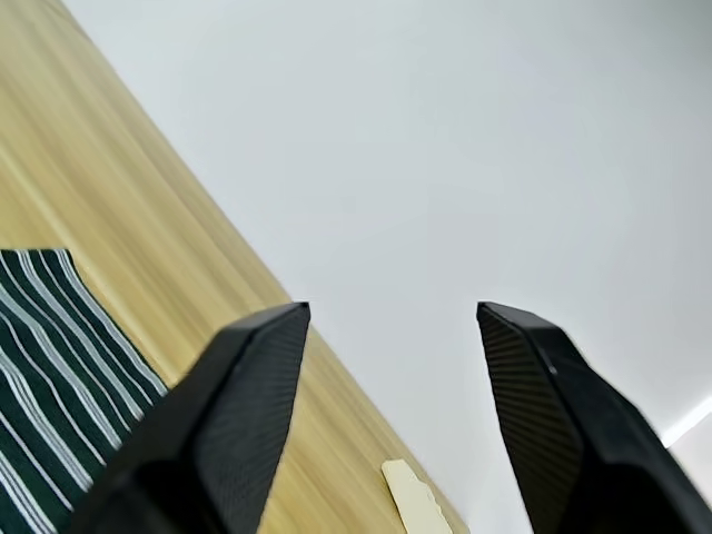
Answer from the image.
Operator: For this image, determine the depth of the spot at pixel (x=318, y=81).
Robot: Somewhere near 25.6 inches.
Operator: Estimate the camera's range to the spot at pixel (x=391, y=156).
Robot: The spot at pixel (x=391, y=156) sits about 25.6 inches away.
Operator: Tell me the distance from the viewpoint to the spot at pixel (x=285, y=419).
Robot: Approximately 3.4 inches.
Operator: How much distance separates the camera from the spot at pixel (x=274, y=255)?
Robot: It's about 26.6 inches away.
Operator: Let me know the depth of the spot at pixel (x=369, y=325).
Robot: It's roughly 26.5 inches from the lens.
